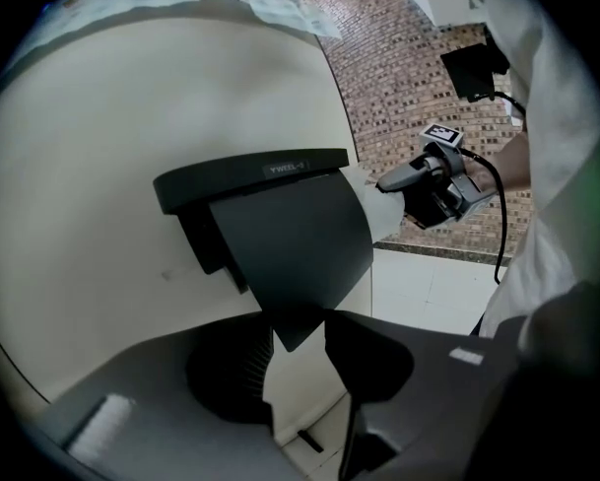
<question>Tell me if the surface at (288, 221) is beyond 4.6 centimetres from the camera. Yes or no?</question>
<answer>Yes</answer>
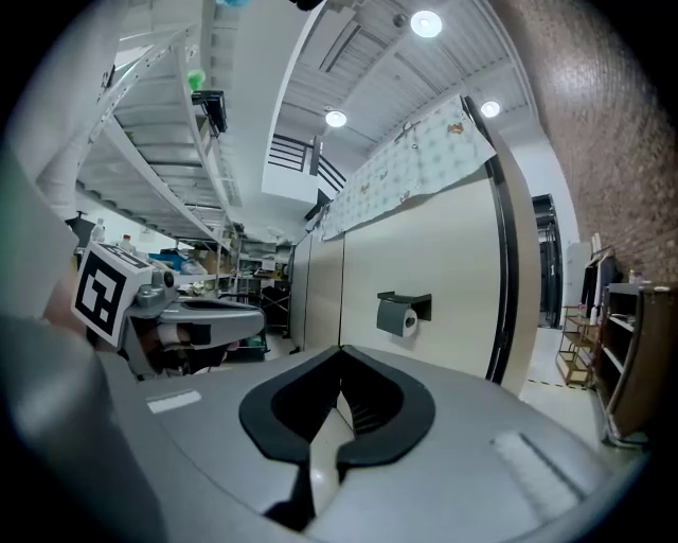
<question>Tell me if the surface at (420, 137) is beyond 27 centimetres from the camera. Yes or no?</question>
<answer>Yes</answer>
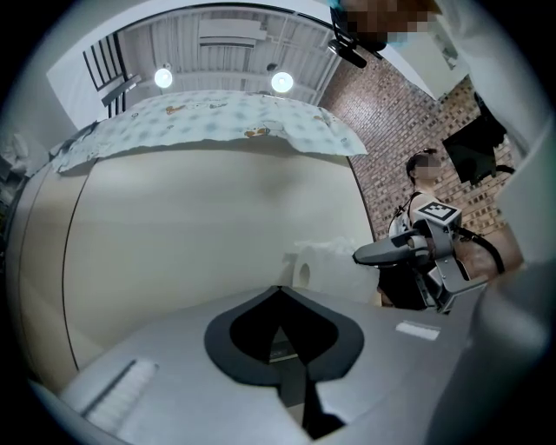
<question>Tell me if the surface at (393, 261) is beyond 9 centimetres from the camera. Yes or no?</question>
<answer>Yes</answer>
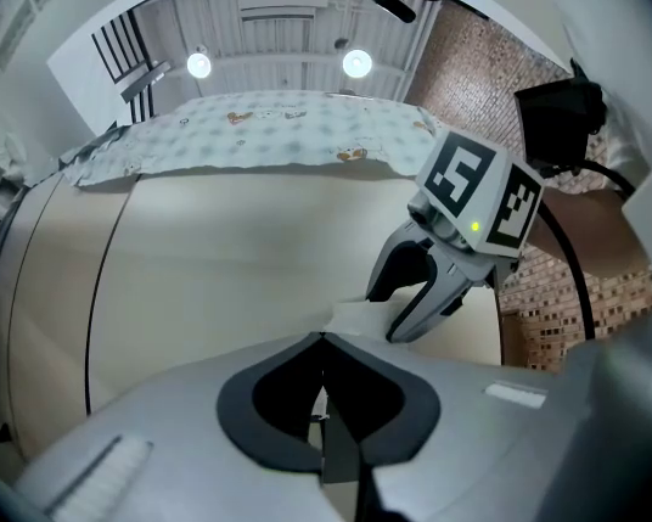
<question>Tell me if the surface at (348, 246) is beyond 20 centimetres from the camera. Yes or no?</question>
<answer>Yes</answer>
